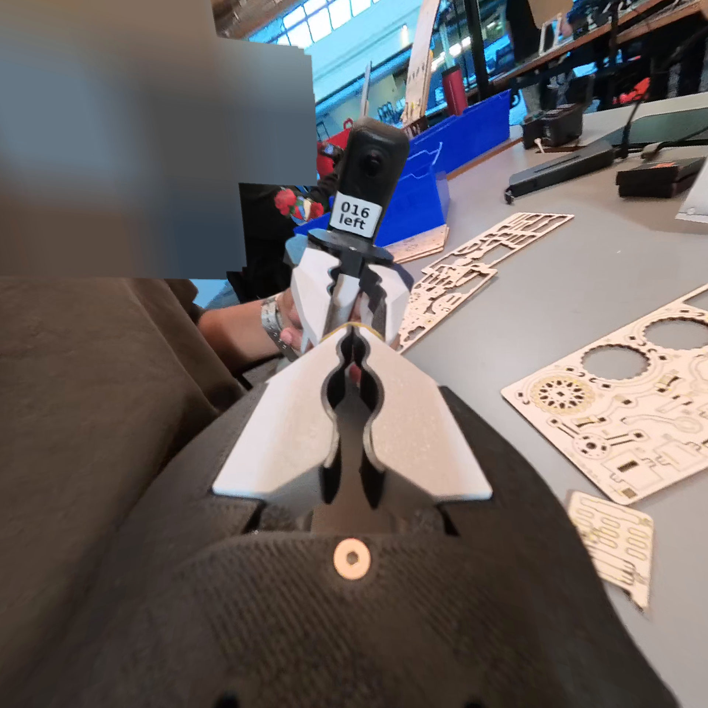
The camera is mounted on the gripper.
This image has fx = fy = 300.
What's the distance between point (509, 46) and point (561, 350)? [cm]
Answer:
570.3
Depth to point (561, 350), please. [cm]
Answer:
22.0
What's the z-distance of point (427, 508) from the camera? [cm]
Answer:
6.1
